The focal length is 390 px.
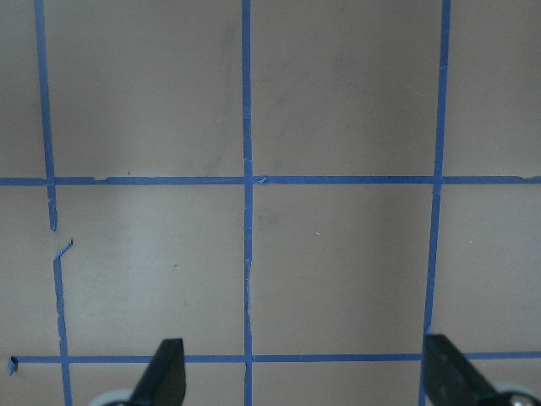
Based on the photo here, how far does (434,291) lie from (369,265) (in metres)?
0.092

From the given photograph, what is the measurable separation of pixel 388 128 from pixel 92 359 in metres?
0.480

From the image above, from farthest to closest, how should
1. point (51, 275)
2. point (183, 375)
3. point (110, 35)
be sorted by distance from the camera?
point (51, 275), point (110, 35), point (183, 375)

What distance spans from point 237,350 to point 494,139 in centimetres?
42.0

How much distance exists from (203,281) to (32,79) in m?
0.315

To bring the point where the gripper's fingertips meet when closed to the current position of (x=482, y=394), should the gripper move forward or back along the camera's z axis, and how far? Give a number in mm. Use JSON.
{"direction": "back", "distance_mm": 51}

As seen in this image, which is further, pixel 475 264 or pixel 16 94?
pixel 475 264

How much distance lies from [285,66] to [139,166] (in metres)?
0.211

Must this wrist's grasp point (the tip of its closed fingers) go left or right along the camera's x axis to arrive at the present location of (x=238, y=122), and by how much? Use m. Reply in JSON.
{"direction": "left", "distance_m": 0.052}

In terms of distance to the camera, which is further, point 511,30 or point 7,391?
point 7,391

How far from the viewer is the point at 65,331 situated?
20.00 inches

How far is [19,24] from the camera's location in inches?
17.71

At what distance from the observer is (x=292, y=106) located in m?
0.469

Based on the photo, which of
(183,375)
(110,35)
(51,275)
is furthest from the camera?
(51,275)

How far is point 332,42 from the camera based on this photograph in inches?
18.06

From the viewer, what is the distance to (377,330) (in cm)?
51.5

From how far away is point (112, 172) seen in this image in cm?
47.8

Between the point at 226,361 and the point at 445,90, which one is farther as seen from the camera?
the point at 226,361

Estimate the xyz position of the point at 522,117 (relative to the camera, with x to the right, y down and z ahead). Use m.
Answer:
(0.305, -0.105, 0.475)

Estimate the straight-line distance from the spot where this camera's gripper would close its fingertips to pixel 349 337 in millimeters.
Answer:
386

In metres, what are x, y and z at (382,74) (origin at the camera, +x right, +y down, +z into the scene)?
(0.131, -0.154, 0.465)

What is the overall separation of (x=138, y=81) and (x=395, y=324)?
1.451 ft

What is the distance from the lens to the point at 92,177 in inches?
18.82

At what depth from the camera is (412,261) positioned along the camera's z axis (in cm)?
50.2

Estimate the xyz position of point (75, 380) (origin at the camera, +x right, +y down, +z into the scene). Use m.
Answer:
(-0.260, 0.234, 0.519)

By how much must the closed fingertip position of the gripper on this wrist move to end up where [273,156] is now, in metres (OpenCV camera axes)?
(-0.010, -0.115, 0.318)

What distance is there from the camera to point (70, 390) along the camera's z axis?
522 mm
